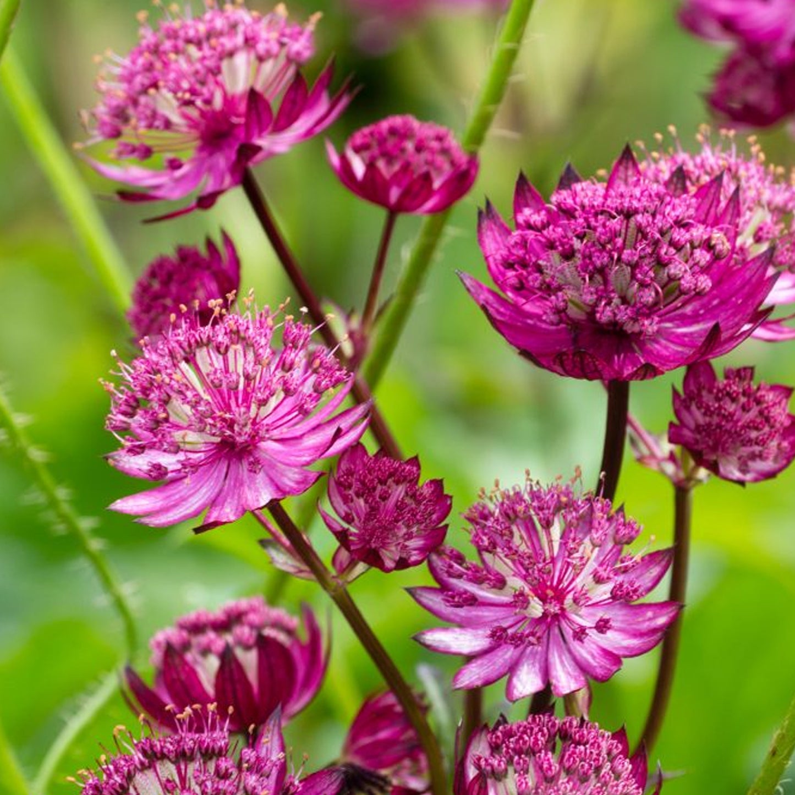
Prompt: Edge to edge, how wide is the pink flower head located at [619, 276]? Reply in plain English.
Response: About 1.2 inches, judging by the image.

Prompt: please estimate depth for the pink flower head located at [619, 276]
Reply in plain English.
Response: I'd estimate 8.2 inches.

